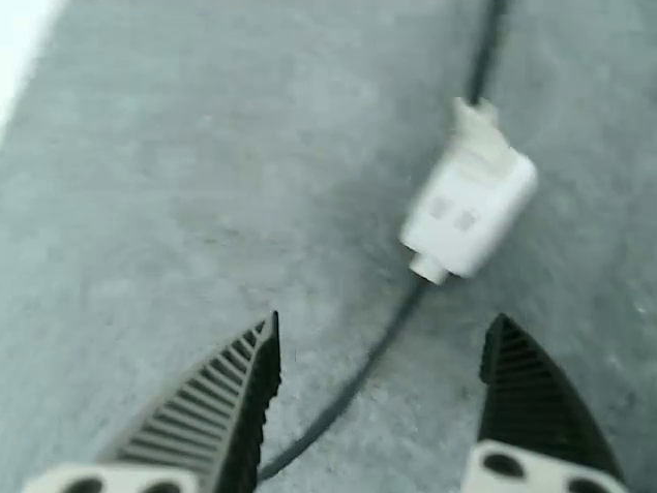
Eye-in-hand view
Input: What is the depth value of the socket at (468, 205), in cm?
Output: Depth: 17.1cm.
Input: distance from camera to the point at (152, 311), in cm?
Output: Close to 24.7cm.
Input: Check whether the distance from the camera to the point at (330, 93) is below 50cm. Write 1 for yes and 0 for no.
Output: 1
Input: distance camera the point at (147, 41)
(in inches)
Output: The point at (147, 41) sits about 10.0in away.
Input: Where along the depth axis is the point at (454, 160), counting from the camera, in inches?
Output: 6.8in, roughly.
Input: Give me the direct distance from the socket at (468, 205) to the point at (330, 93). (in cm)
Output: Just about 8.2cm.
